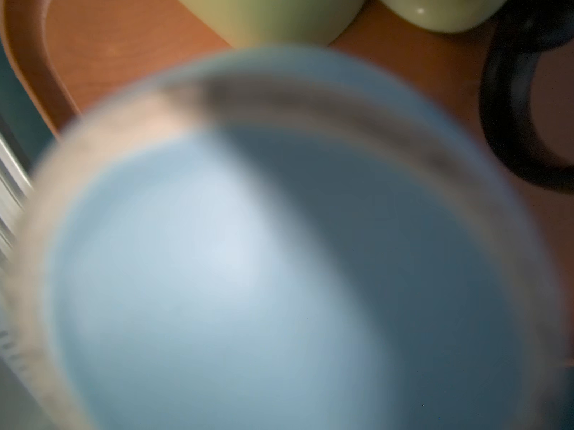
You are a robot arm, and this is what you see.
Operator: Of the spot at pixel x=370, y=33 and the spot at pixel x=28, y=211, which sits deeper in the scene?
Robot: It's the spot at pixel x=28, y=211.
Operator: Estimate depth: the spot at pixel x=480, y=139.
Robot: Roughly 10.9 centimetres from the viewpoint.
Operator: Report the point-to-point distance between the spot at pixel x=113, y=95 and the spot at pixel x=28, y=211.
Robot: Roughly 9.9 centimetres.
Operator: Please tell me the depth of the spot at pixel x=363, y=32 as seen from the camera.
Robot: Somewhere near 10.0 centimetres.
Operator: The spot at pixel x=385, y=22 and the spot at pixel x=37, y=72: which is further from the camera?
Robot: The farther one is the spot at pixel x=37, y=72.
